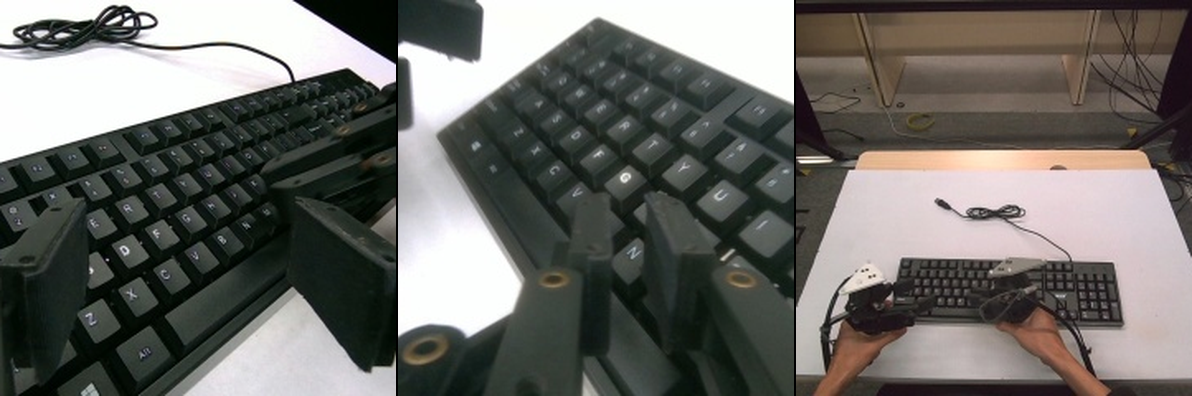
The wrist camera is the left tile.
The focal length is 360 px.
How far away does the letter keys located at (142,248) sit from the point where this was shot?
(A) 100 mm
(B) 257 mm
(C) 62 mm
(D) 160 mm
(D) 160 mm
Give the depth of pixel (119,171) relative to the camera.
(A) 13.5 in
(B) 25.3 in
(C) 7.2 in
(C) 7.2 in
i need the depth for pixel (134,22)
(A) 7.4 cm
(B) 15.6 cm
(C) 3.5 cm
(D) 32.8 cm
(D) 32.8 cm
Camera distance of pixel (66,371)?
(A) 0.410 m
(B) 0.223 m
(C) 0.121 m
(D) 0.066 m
(C) 0.121 m
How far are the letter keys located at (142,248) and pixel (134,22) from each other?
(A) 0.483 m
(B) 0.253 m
(B) 0.253 m
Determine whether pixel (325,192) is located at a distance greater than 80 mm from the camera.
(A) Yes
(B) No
(A) Yes
